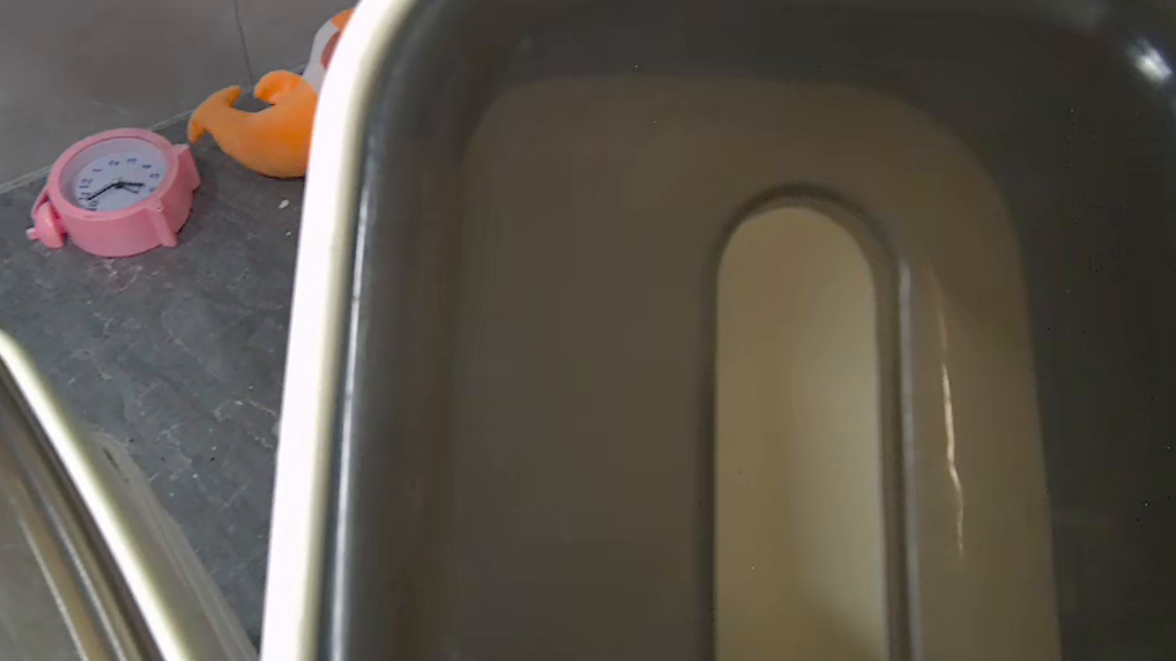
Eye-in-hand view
the pink clock grip opening = 11.3 centimetres
